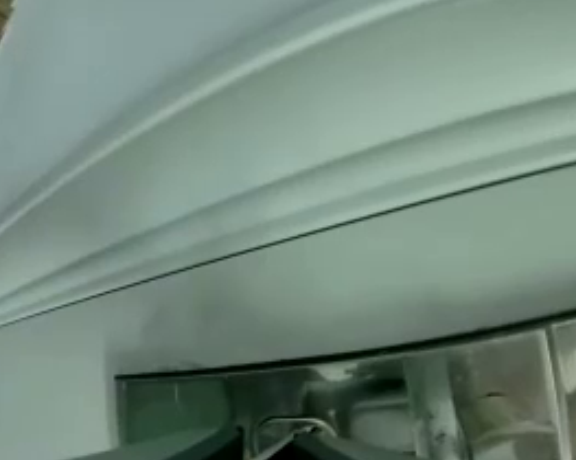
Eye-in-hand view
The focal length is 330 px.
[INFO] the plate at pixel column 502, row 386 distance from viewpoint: 10 centimetres
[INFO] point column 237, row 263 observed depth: 17 centimetres
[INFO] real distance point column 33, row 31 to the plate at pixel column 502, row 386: 75 centimetres
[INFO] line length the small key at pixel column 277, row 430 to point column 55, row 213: 25 centimetres
